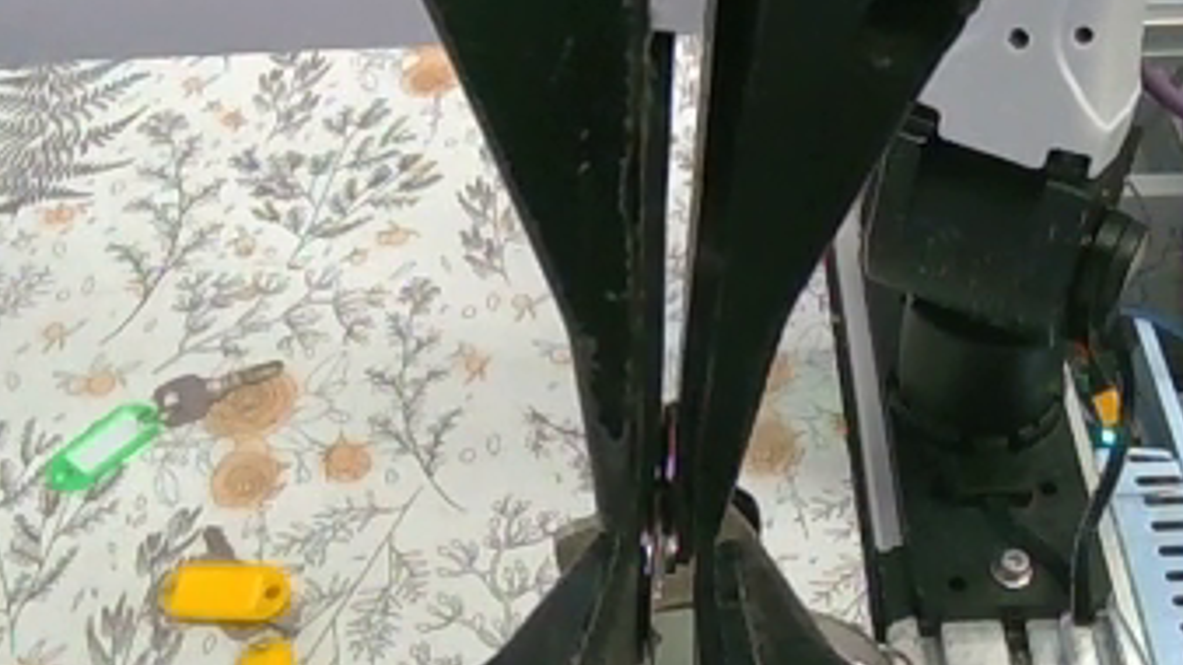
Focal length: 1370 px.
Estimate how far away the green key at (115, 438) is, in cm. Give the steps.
Actual size ≈ 4.8 cm
Edge pixels: (54, 485), (155, 409)
Size in pixels = sqrt((155 - 54)^2 + (485 - 409)^2) = 126 px
Distance from the camera = focal length * actual size / size in pixels = 1370 * 4.8 / 126 = 52.2 cm
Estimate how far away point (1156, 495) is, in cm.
51.6
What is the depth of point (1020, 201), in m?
0.417
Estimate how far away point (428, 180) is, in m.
0.646
